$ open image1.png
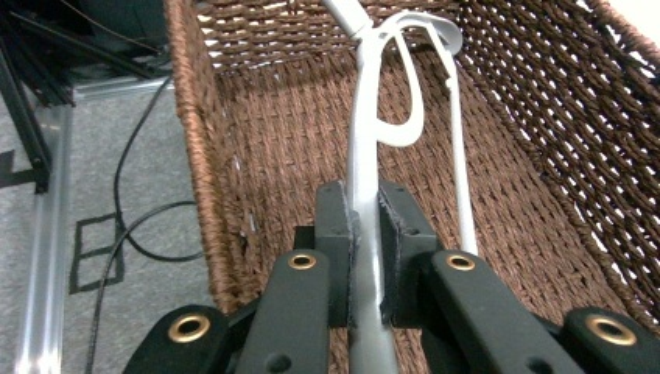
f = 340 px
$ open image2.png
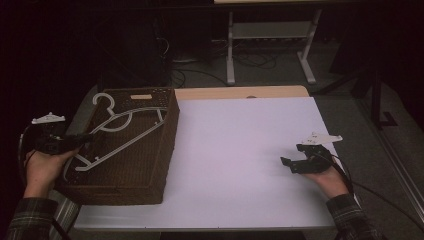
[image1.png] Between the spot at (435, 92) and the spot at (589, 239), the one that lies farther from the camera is the spot at (435, 92).
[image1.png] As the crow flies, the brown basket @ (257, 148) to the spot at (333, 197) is 17.8 centimeters.
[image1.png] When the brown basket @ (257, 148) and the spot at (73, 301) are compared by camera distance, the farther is the spot at (73, 301).
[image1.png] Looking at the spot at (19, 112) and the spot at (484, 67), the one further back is the spot at (19, 112).
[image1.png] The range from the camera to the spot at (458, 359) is 6.1 centimeters.
